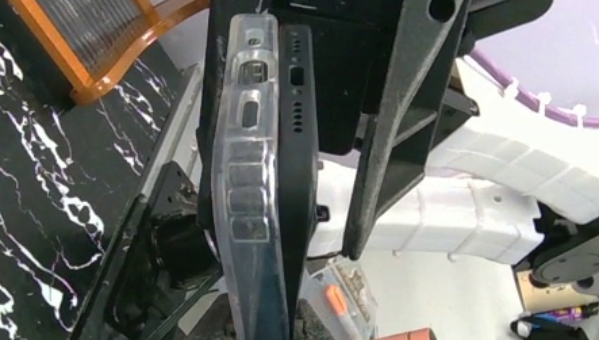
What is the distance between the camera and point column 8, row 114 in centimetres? approx. 40.0 cm
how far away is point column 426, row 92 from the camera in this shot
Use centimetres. approx. 20.1 cm
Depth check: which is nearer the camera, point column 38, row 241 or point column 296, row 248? point column 296, row 248
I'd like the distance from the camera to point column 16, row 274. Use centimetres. approx. 35.4 cm
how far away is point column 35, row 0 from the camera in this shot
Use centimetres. approx. 45.3 cm
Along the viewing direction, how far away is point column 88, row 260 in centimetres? approx. 41.8 cm
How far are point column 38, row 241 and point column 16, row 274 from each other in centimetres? approx. 3.1 cm
